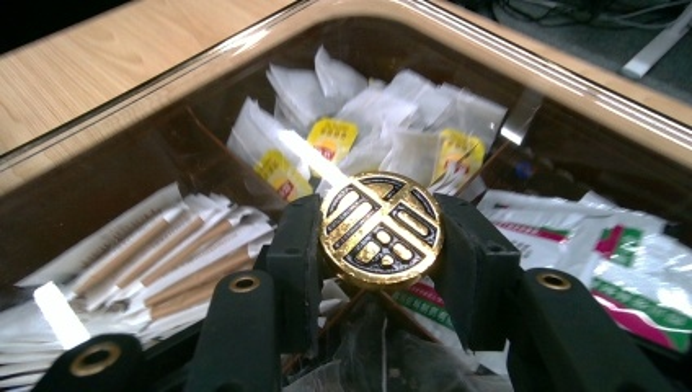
1. How much distance separates the camera from the point at (516,361) in millimeters? No need to be exact. Answer in JSON.
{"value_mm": 69}
2. What is the distance between the camera and the round gold knob in millimeters? No need to be exact. Answer in JSON.
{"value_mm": 90}
